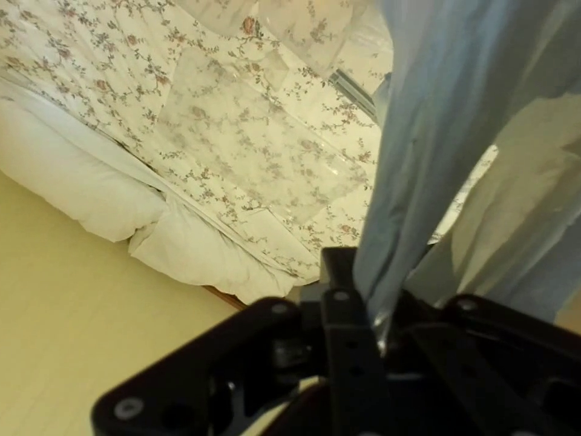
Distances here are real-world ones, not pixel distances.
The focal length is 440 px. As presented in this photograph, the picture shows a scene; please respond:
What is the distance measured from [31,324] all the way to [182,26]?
133.9cm

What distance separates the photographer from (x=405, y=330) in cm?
10.7

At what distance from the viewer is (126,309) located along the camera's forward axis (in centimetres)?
188.4

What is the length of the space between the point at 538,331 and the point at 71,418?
1.954 metres

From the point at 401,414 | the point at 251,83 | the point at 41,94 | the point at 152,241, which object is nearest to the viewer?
the point at 401,414

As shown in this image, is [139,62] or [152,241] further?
[152,241]

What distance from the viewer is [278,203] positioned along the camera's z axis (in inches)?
55.40

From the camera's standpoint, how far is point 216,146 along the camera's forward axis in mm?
1286

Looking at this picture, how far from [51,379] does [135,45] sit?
1.323m

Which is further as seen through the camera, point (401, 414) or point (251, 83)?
point (251, 83)

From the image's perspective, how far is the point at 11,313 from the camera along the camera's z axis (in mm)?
1637

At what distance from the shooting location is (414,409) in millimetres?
88

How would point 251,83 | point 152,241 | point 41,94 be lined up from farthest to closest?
point 152,241, point 41,94, point 251,83

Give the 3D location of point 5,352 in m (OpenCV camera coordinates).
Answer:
(-1.066, 0.504, 1.596)

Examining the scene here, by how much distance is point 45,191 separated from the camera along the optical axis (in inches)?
63.01

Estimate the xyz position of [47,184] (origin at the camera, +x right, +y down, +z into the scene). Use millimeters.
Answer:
(-888, -121, 1573)

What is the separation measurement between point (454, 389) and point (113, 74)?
128.2cm

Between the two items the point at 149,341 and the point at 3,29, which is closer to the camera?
the point at 3,29

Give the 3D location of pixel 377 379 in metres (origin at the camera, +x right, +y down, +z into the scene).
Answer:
(0.017, 0.032, 0.087)

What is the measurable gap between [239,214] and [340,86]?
0.976 meters

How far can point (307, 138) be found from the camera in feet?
3.641

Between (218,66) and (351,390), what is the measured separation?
1.031 metres

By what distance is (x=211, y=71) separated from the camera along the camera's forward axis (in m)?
1.043
